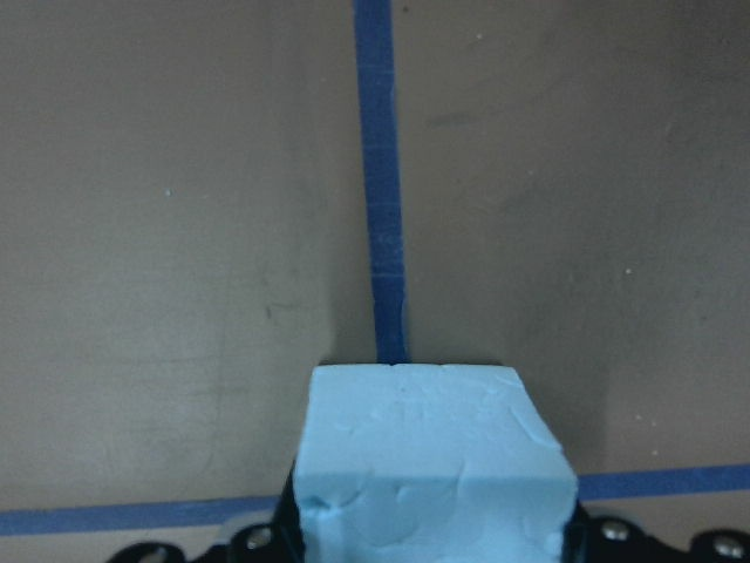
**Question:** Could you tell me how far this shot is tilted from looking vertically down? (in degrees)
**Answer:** 14

